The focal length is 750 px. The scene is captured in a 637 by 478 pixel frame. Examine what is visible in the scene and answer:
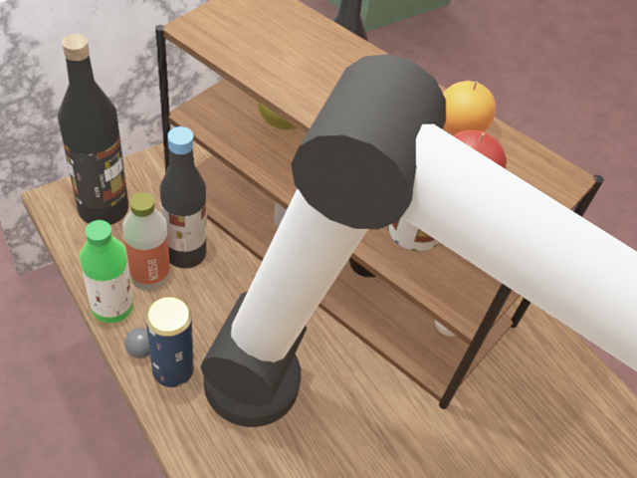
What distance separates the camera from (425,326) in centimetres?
103.5

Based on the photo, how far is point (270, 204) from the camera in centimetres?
113.9

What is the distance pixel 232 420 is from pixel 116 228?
35.2 cm

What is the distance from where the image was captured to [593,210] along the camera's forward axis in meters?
2.078

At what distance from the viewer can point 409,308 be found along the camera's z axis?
105.0 centimetres

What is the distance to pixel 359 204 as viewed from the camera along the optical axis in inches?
22.38

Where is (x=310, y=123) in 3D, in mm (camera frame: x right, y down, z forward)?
(-10, -128, 840)

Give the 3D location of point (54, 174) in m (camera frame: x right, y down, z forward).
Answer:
(-0.562, -0.137, 1.576)

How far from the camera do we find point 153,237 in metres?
0.950

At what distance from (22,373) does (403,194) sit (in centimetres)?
129.7

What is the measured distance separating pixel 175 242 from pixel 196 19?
0.294 m

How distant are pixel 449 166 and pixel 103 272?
51.4cm

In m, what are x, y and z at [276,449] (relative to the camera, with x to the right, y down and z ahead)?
(-0.051, 0.255, 0.912)

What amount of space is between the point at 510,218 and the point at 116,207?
68.8cm

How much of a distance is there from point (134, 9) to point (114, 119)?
514 millimetres

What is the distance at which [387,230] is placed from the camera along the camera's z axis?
945mm

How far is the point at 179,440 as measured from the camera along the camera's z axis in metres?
0.904

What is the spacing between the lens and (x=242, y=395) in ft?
2.888
